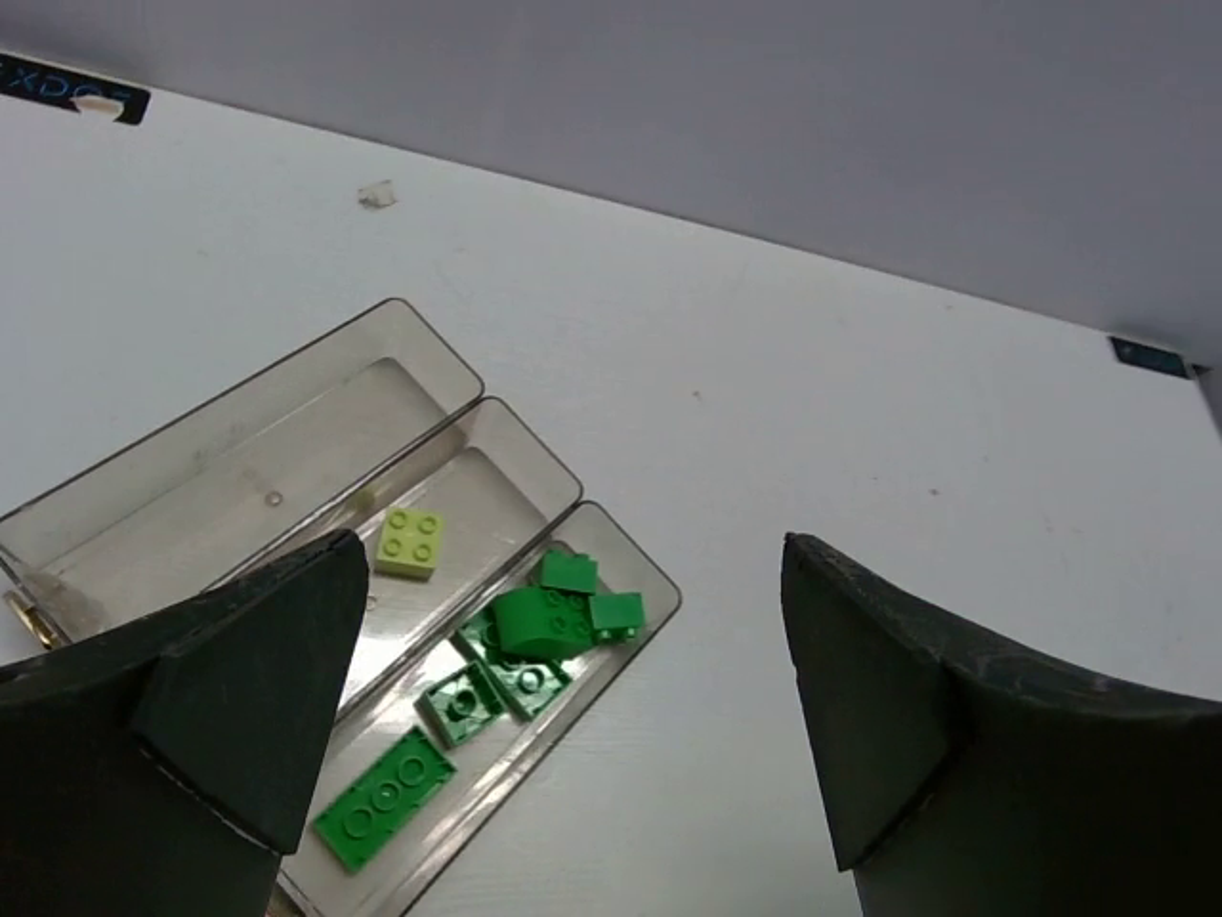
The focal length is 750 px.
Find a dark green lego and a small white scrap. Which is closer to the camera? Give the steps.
Dark green lego: at (379, 803), depth: about 35.5 cm
Small white scrap: at (375, 195), depth: about 52.4 cm
Depths: 35.5 < 52.4
Closer to the camera: dark green lego
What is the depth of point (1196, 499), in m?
0.69
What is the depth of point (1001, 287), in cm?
69.7
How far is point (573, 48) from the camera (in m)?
0.48
